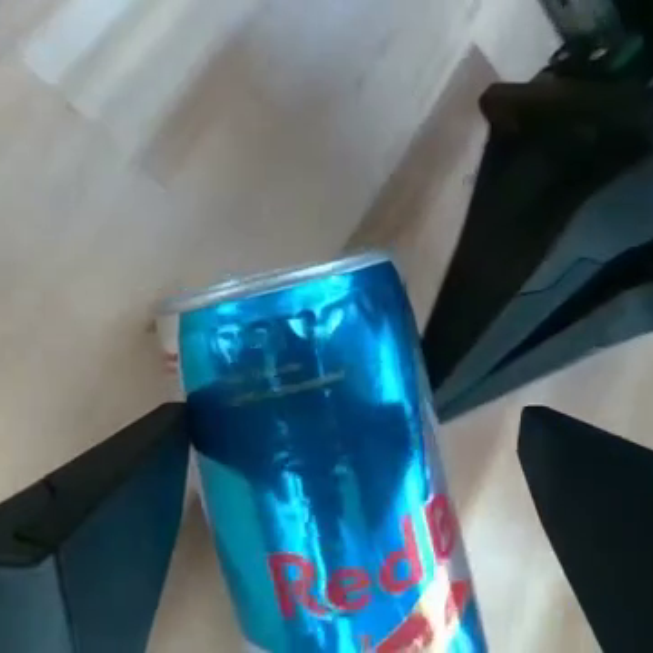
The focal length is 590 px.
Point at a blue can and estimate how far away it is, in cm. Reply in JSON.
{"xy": [305, 380], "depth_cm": 9.6}
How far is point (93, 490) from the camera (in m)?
0.07
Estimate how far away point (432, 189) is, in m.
0.19
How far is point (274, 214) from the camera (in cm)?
15.6
